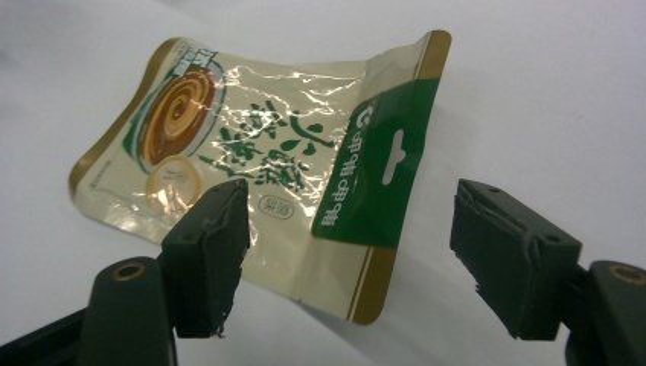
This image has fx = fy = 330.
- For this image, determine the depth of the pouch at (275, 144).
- Maybe 16.6 cm.
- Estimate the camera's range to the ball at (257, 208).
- I don't see any ball in this image.
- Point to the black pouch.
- I can't find the black pouch in this picture.
